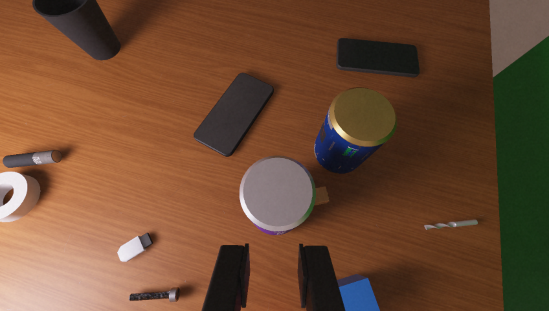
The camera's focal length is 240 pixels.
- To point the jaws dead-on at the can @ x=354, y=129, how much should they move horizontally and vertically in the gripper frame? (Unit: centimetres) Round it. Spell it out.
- Right eight centimetres; up four centimetres.
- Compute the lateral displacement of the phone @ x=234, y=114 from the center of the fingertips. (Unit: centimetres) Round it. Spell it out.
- Left six centimetres.
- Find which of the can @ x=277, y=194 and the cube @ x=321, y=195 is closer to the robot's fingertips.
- The can.
